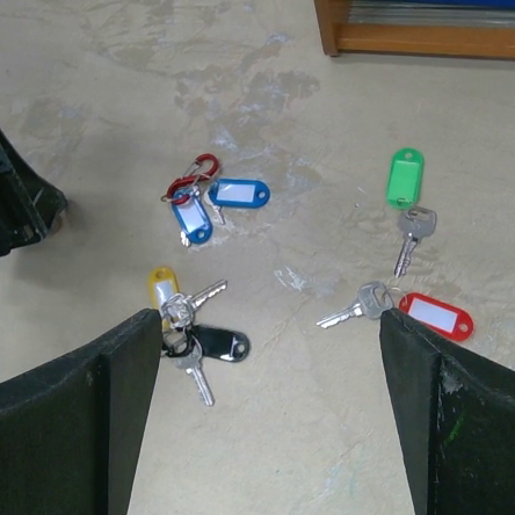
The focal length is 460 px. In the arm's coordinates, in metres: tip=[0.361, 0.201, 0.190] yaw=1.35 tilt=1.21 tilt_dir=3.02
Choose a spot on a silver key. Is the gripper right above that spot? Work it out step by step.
Silver key: at (372, 299)
Where the gripper would land: (334, 367)
Gap right in the picture ~ 0.029 m
Gap up in the picture ~ 0.045 m
Picture right, in the arm's axes = (cos(yaw), sin(yaw)) = (cos(1.35), sin(1.35)) = (0.219, 0.976)
Picture up, in the arm's axes = (-sin(yaw), cos(yaw)) = (-0.976, 0.219)
Move = gap right * picture right + gap up * picture up = 0.029 * (0.219, 0.976) + 0.045 * (-0.976, 0.219) = (-0.038, 0.038) m
Target = tip + move = (0.361, 0.201) + (-0.038, 0.038) = (0.323, 0.239) m
Length of the move = sqrt((-0.038)**2 + 0.038**2) = 0.054 m
Lined up (within 0.02 m)? 0.054 >= 0.02, so no
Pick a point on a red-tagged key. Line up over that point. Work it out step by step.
Red-tagged key: at (447, 319)
Where the gripper would land: (334, 367)
Gap right in the picture ~ 0.076 m
Gap up in the picture ~ 0.028 m
Picture right, in the arm's axes = (cos(yaw), sin(yaw)) = (cos(1.35), sin(1.35)) = (0.219, 0.976)
Picture up, in the arm's axes = (-sin(yaw), cos(yaw)) = (-0.976, 0.219)
Move = gap right * picture right + gap up * picture up = 0.076 * (0.219, 0.976) + 0.028 * (-0.976, 0.219) = (-0.011, 0.080) m
Target = tip + move = (0.361, 0.201) + (-0.011, 0.080) = (0.350, 0.281) m
Length of the move = sqrt((-0.011)**2 + 0.080**2) = 0.081 m
Lined up already (within 0.02 m)? 0.081 >= 0.02, so no
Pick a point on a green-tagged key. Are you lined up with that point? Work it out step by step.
Green-tagged key: at (406, 171)
Where the gripper would land: (334, 367)
Gap right in the picture ~ 0.059 m
Gap up in the picture ~ 0.138 m
Picture right, in the arm's axes = (cos(yaw), sin(yaw)) = (cos(1.35), sin(1.35)) = (0.219, 0.976)
Picture up, in the arm's axes = (-sin(yaw), cos(yaw)) = (-0.976, 0.219)
Move = gap right * picture right + gap up * picture up = 0.059 * (0.219, 0.976) + 0.138 * (-0.976, 0.219) = (-0.122, 0.088) m
Target = tip + move = (0.361, 0.201) + (-0.122, 0.088) = (0.239, 0.289) m
Length of the move = sqrt((-0.122)**2 + 0.088**2) = 0.150 m
Lined up (within 0.02 m)? 0.150 >= 0.02, so no
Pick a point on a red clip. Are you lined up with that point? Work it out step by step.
Red clip: at (191, 176)
Where the gripper would land: (334, 367)
Gap right in the picture ~ -0.106 m
Gap up in the picture ~ 0.152 m
Picture right, in the arm's axes = (cos(yaw), sin(yaw)) = (cos(1.35), sin(1.35)) = (0.219, 0.976)
Picture up, in the arm's axes = (-sin(yaw), cos(yaw)) = (-0.976, 0.219)
Move = gap right * picture right + gap up * picture up = -0.106 * (0.219, 0.976) + 0.152 * (-0.976, 0.219) = (-0.172, -0.070) m
Target = tip + move = (0.361, 0.201) + (-0.172, -0.070) = (0.189, 0.131) m
Length of the move = sqrt((-0.172)**2 + (-0.070)**2) = 0.186 m
Lined up (within 0.02 m)? 0.186 >= 0.02, so no
